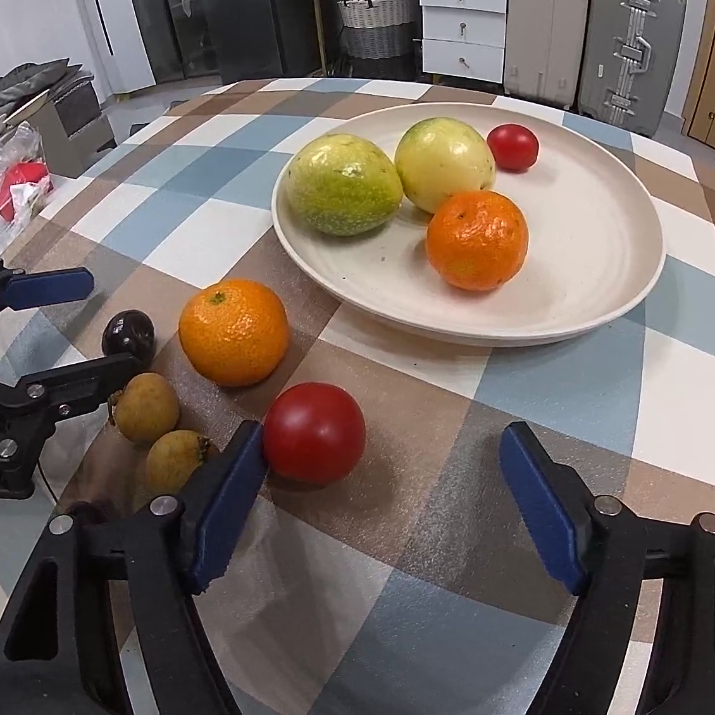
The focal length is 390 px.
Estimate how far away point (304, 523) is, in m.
0.112
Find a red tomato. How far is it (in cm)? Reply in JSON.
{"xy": [314, 428], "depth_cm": 10.3}
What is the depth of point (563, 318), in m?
0.146
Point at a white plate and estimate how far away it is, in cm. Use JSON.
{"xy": [595, 256], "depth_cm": 16.9}
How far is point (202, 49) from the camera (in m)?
1.715
